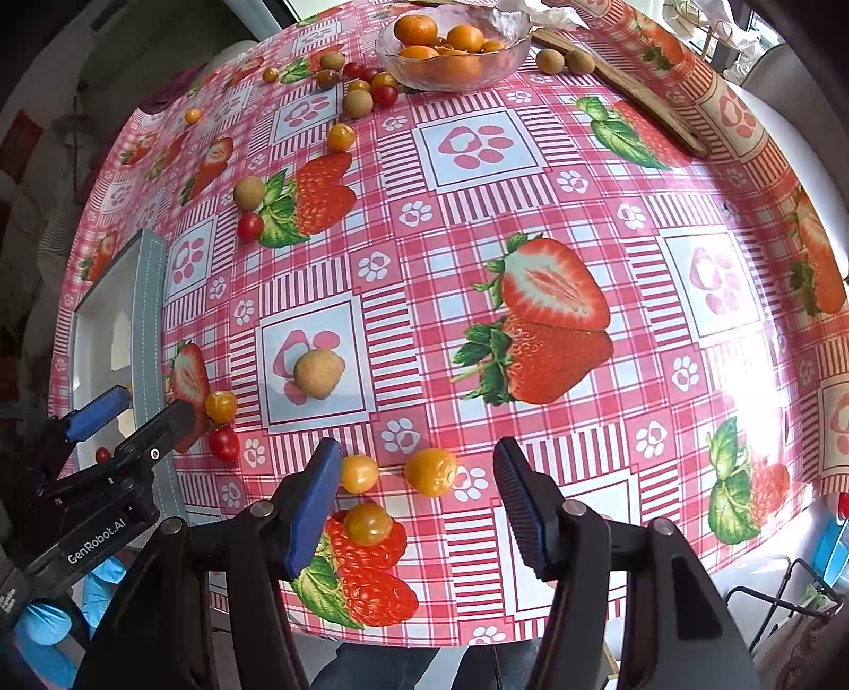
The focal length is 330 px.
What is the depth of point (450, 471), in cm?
13.8
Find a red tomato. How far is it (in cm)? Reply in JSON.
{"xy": [222, 441], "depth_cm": 17.0}
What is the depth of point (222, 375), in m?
0.197
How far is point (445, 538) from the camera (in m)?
0.148
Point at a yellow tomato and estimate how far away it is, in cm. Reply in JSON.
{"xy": [431, 468], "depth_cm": 13.7}
